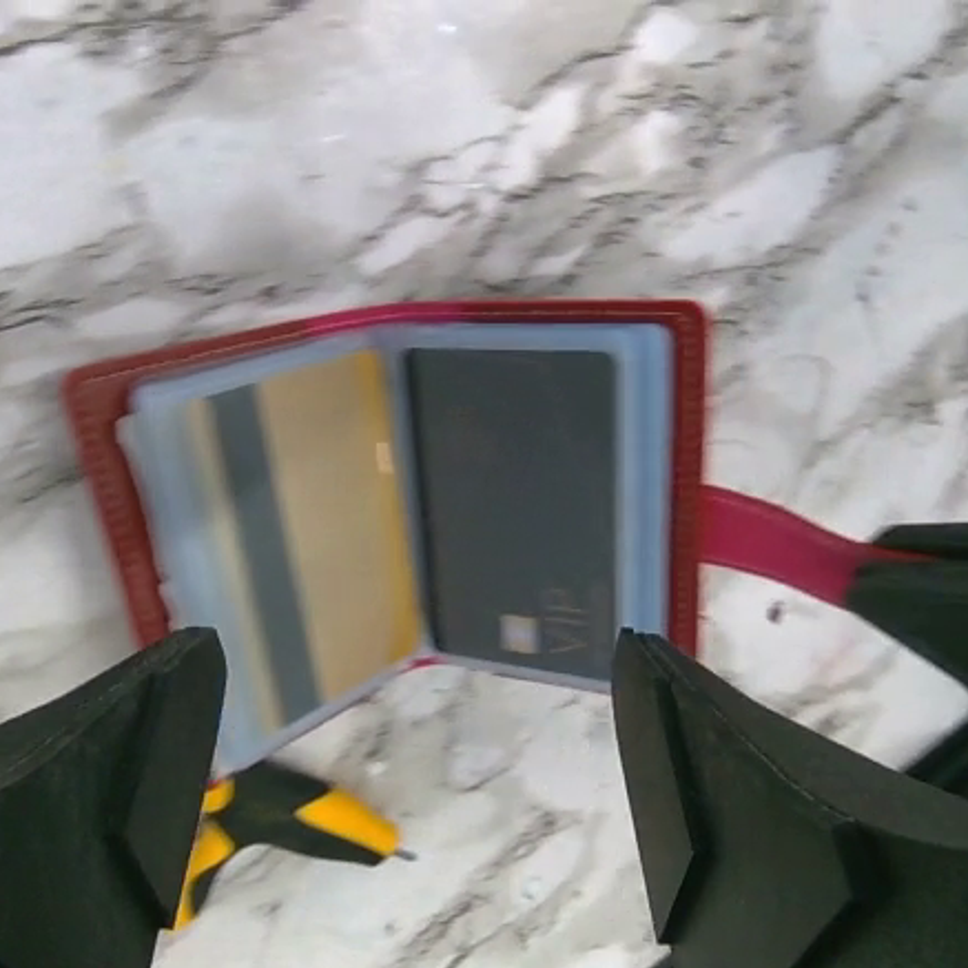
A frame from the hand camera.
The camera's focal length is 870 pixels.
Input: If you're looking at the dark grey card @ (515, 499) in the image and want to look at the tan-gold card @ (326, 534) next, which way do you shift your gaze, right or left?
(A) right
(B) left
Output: B
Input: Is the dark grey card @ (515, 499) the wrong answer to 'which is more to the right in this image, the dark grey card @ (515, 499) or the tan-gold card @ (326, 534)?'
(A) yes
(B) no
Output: B
